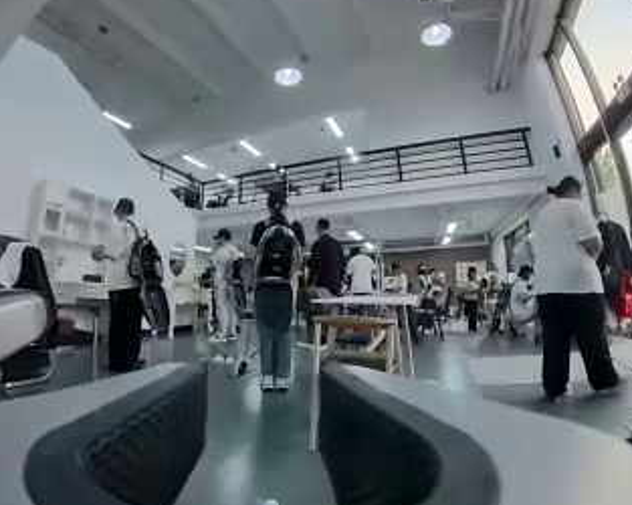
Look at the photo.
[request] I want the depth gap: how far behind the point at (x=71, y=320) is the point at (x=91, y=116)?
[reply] 4.9 feet
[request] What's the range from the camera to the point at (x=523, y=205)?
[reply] 19.1 feet
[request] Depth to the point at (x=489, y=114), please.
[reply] 17.2 feet
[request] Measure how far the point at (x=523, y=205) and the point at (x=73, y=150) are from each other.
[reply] 25.7 feet
